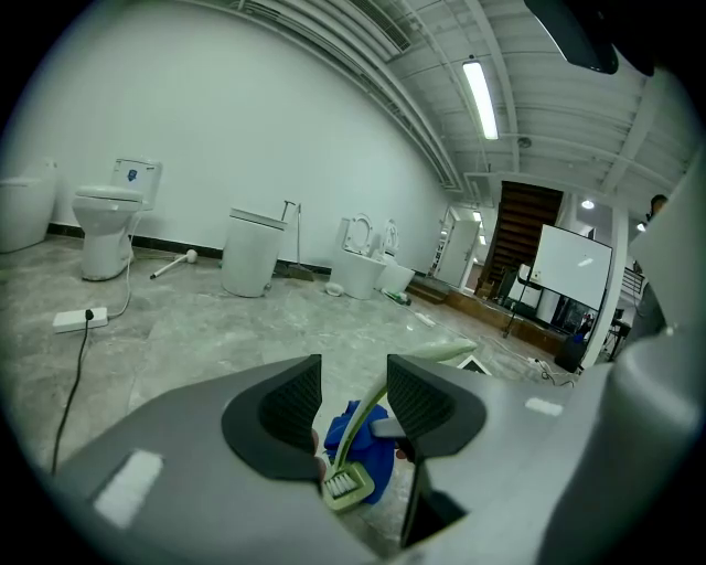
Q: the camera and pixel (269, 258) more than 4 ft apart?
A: Nope
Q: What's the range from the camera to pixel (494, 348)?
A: About 4.1 ft
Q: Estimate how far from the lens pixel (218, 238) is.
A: About 4.0 ft
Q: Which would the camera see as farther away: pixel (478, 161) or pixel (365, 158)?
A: Pixel (478, 161)
